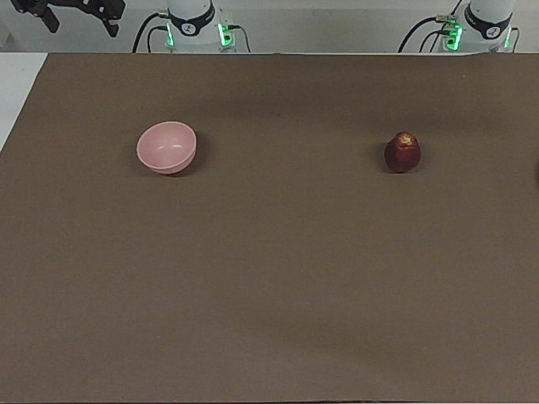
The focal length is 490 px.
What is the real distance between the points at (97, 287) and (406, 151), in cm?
63.3
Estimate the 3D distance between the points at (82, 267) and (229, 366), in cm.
33.7
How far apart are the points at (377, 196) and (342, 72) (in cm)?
35.9
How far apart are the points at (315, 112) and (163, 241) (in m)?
0.436
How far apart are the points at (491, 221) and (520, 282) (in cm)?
12.6
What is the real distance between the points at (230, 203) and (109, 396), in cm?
38.3
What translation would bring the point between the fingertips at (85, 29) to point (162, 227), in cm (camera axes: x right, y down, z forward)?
4.6, 33.7, 20.7
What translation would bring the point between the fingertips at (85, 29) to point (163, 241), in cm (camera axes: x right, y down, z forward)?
5.3, 36.2, 19.3
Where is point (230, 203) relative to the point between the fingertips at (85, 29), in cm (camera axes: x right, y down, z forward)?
17.2, 29.5, 24.4
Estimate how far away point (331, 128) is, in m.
1.104
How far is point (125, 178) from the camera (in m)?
1.018
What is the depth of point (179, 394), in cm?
78.2
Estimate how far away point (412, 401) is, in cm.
77.6
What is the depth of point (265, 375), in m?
0.796
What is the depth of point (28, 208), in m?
0.972
